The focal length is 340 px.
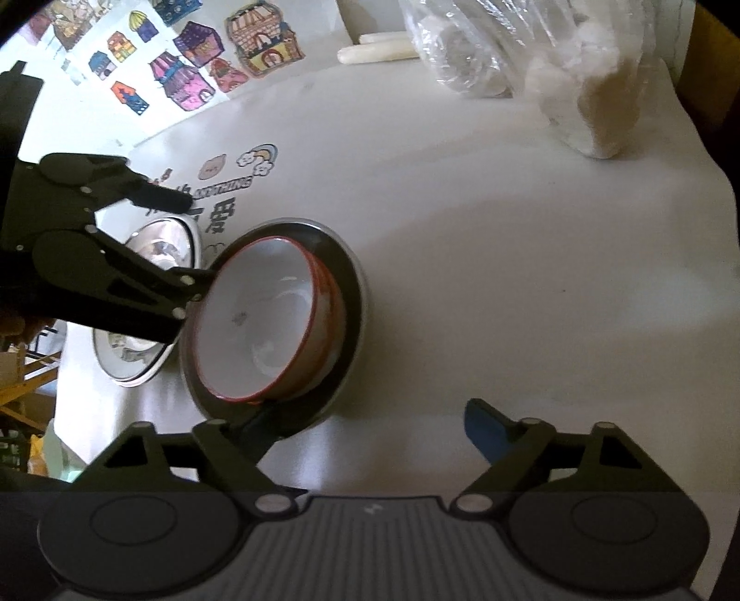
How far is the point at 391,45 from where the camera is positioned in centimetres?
26.9

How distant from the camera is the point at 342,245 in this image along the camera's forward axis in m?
0.160

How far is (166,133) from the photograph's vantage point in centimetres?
40.4

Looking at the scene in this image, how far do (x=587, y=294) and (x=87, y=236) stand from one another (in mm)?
272

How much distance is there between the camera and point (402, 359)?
0.654ft

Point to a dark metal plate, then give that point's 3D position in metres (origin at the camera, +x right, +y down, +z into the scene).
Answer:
(354,310), at (-0.009, -0.005, 0.150)

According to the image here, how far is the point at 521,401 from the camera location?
17.0cm

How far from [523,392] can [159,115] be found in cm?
59.0

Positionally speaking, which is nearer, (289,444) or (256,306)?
(256,306)

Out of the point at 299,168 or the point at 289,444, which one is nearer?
the point at 289,444

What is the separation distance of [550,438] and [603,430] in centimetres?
1.8

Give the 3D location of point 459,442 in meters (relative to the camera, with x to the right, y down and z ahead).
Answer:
(0.046, 0.065, 0.174)

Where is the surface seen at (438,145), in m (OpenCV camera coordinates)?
(0.049, -0.136, 0.236)

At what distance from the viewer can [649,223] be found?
0.165 metres

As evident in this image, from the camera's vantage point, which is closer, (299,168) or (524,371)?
(524,371)

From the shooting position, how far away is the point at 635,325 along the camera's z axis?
0.156 m

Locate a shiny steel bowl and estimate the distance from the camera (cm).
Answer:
(139, 365), 24.3 cm

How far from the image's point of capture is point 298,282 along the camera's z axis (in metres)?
0.162

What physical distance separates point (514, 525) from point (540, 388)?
13.8 centimetres

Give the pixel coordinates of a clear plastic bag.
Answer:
(523, 60)
